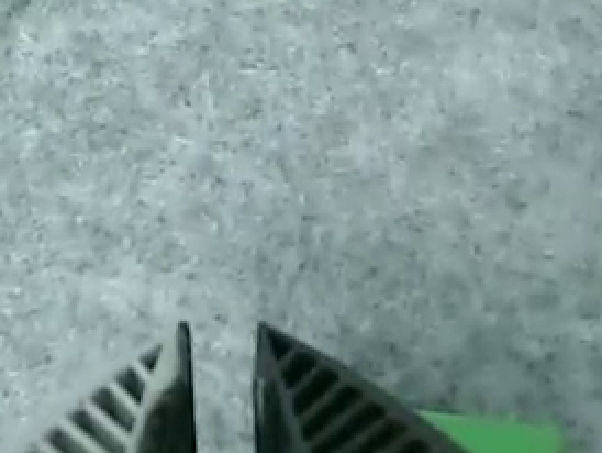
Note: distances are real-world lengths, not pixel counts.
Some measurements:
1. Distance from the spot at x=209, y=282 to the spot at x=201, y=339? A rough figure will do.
1cm.
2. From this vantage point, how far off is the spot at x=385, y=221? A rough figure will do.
17cm.
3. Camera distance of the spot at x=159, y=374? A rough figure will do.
12cm.
